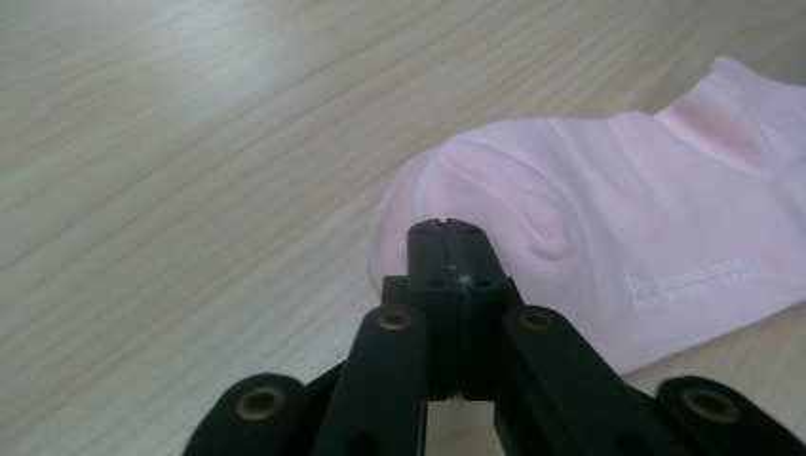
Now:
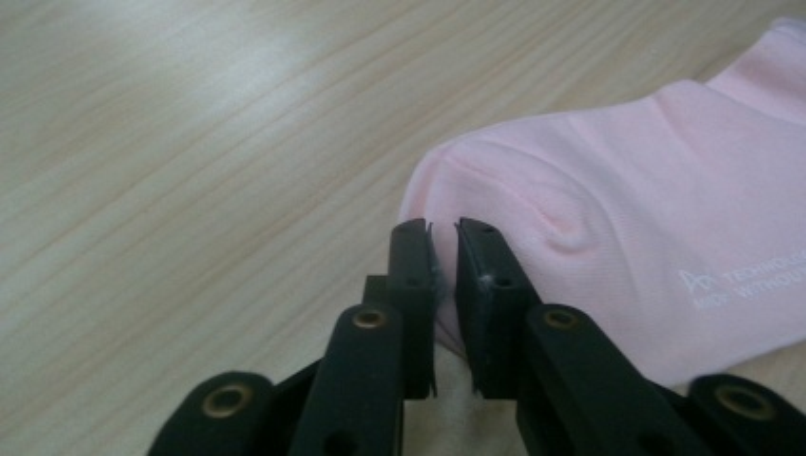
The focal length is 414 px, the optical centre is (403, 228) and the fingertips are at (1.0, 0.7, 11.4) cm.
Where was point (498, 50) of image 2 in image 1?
[492, 79]
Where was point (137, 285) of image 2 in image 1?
[133, 298]
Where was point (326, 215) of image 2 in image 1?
[322, 234]
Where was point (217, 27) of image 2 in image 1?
[212, 20]
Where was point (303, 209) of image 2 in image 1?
[301, 227]
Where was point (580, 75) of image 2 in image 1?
[564, 113]
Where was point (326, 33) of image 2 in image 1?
[325, 41]
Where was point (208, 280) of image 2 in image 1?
[206, 296]
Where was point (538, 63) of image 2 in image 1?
[528, 97]
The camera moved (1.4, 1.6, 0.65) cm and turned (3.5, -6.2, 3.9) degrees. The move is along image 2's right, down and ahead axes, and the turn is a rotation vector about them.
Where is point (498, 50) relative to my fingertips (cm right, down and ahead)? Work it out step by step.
Match in image 1: (492, 79)
Lens distortion: small
Without the rotation = (492, 79) rotated by (-3.5, 6.2, -3.9) degrees = (528, 96)
Parallax in y = 96 - 50 = 46 px
Pixels from centre = 96 - 228 = -132 px
Depth = (focal length * move down - pixels from centre * move ahead) / parallax = (414 * 1.6 - (-132) * 0.65) / 46 = (662.4 - (-85.8)) / 46 = 748.2 / 46 = 16.3 cm
Right of the camera = (x - centre x) * depth / focal length = (498 - 403) * 16.3 / 414 = 3.7 cm
Down from the camera = (y - centre y) * depth / focal length = (50 - 228) * 16.3 / 414 = -7.0 cm
Offset = (right, down, depth) - fingertips = (3.7, -7.0, 16.3) - (1.0, 0.7, 11.4) = (2.7, -7.7, 4.9) cm
Between the fingers? no
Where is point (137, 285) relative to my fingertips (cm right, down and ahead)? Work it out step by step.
Match in image 1: (133, 298)
Lens distortion: small
Without the rotation = (133, 298) rotated by (-3.5, 6.2, -3.9) degrees = (196, 335)
Parallax in x = 196 - 137 = 59 px
Pixels from centre = 196 - 403 = -207 px
Depth = (focal length * move right - pixels from centre * move ahead) / parallax = (414 * 1.4 - (-207) * 0.65) / 59 = (579.6 - (-134.55)) / 59 = 714.15 / 59 = 12.1 cm
Right of the camera = (x - centre x) * depth / focal length = (137 - 403) * 12.1 / 414 = -7.8 cm
Down from the camera = (y - centre y) * depth / focal length = (285 - 228) * 12.1 / 414 = 1.7 cm
Offset = (right, down, depth) - fingertips = (-7.8, 1.7, 12.1) - (1.0, 0.7, 11.4) = (-8.8, 1.0, 0.7) cm
Between the fingers? no
